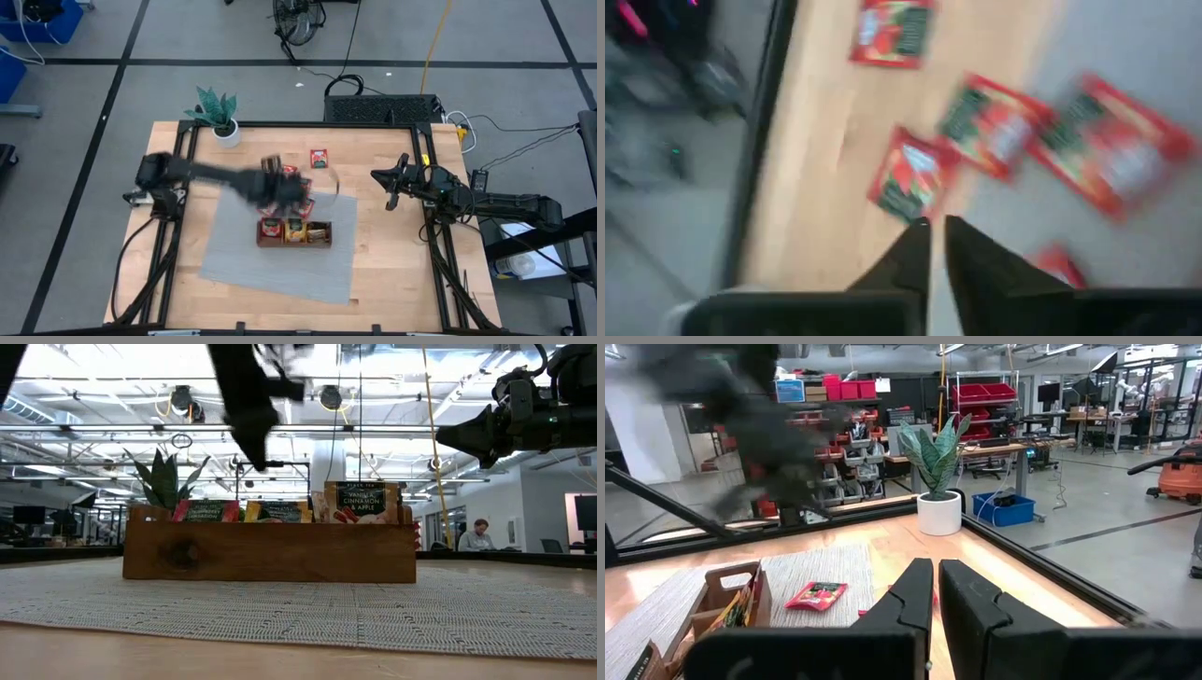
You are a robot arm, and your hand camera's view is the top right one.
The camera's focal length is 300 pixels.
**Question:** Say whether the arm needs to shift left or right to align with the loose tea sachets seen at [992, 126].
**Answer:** Right.

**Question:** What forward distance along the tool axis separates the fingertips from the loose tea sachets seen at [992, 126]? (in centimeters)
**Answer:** 12.5cm.

